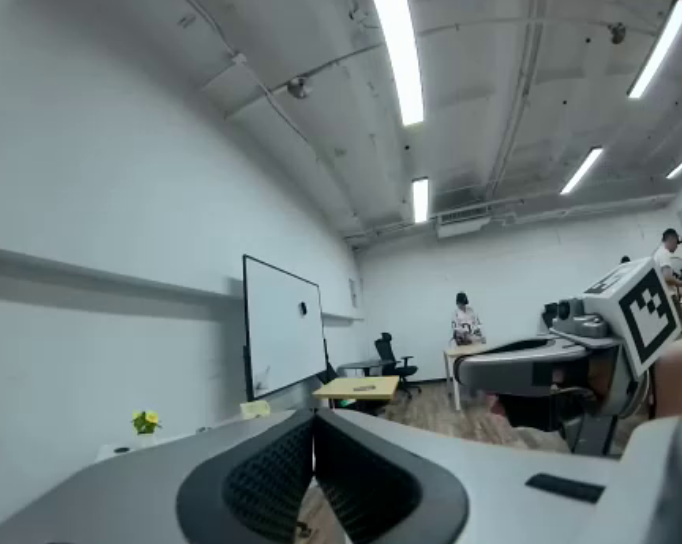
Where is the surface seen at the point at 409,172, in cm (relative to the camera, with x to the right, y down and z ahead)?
(110.1, -157.0, 362.4)

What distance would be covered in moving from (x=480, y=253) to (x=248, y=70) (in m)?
5.22

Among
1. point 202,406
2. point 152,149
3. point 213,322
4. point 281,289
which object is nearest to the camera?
point 152,149

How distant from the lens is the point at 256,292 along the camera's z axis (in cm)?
151.1

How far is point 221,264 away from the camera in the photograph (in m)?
1.47

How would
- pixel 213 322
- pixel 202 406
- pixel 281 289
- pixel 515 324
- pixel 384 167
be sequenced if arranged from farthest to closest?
1. pixel 515 324
2. pixel 384 167
3. pixel 281 289
4. pixel 213 322
5. pixel 202 406

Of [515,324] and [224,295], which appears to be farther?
[515,324]

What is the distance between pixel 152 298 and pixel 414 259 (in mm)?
5105

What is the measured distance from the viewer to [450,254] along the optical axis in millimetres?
5127

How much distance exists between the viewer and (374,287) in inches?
217.32

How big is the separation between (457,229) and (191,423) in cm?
533.1

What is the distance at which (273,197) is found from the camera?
2.44m

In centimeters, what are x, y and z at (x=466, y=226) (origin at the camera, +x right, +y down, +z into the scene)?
(262.1, -96.5, 474.2)

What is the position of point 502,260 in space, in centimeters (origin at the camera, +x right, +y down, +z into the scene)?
(348.3, -26.9, 472.0)

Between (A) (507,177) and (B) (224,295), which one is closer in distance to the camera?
(B) (224,295)

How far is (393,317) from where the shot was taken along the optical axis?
523.3 cm

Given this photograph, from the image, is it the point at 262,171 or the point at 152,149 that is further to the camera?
the point at 262,171

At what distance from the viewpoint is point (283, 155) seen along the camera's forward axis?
266.0cm

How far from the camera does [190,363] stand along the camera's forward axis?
120.3 cm

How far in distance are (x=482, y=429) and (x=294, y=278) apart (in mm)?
2558

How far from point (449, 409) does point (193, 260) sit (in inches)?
140.04

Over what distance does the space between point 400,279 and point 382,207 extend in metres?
1.77

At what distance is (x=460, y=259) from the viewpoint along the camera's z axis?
198.54 inches
